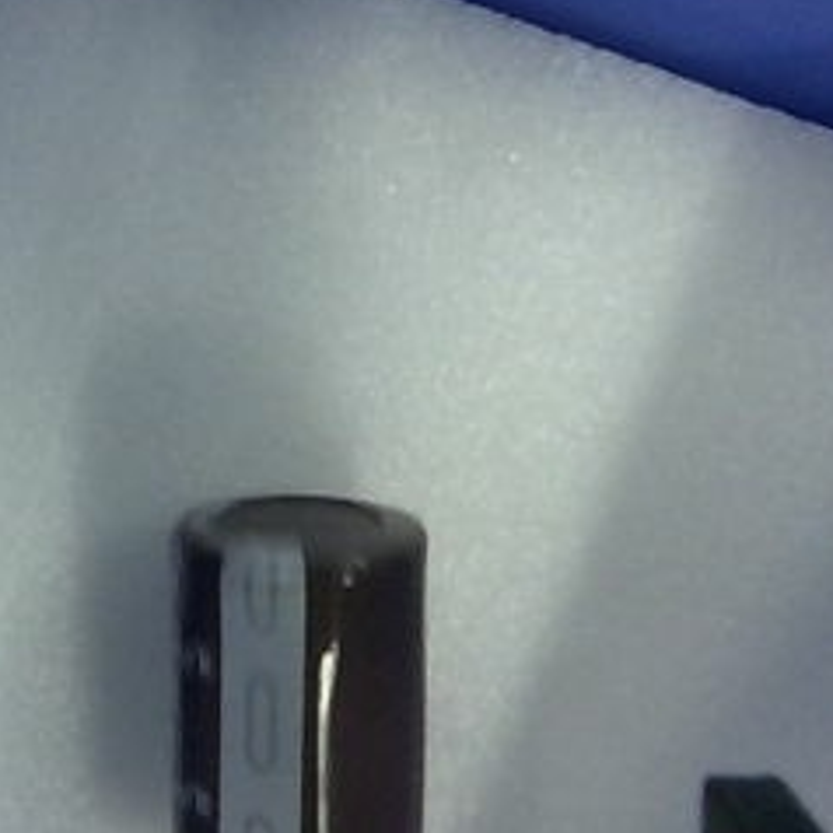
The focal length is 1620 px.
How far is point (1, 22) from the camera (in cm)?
20.9
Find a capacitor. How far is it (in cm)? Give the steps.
Pixel: (295, 586)
Endpoints: (181, 747), (423, 750)
Apparent span = sqrt((423 - 181)**2 + (750 - 747)**2) = 242 px
Physical span ~ 2.9 cm
Distance = focal length * physical span / apparent span = 1620 * 2.9 / 242 = 19.4 cm
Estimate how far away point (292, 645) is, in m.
0.183
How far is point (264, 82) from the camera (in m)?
0.211
